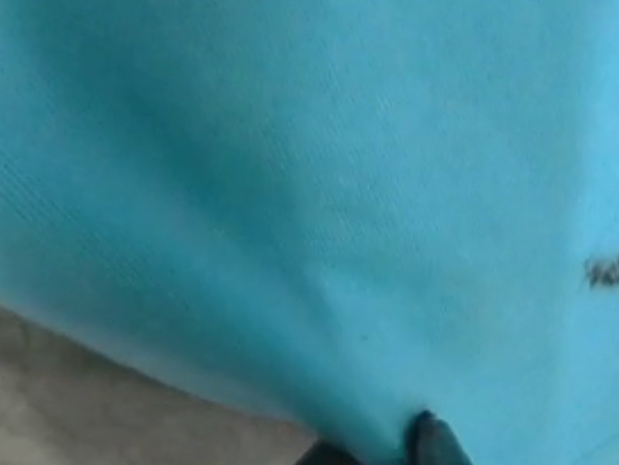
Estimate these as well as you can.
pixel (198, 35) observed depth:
3.8 inches
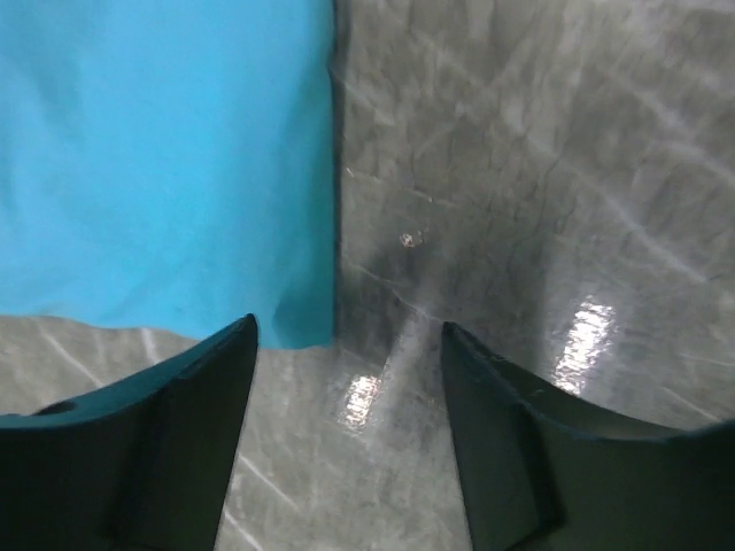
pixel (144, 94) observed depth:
7.1 inches
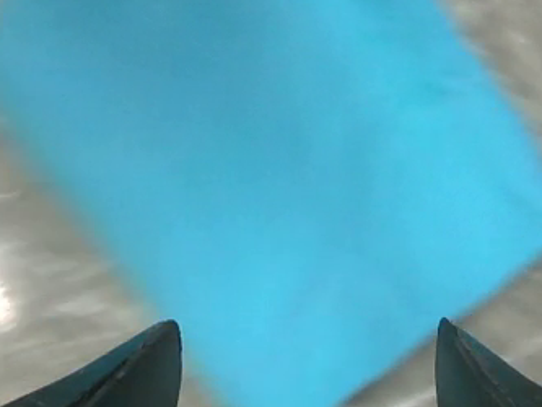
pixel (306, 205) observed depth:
12.0 inches
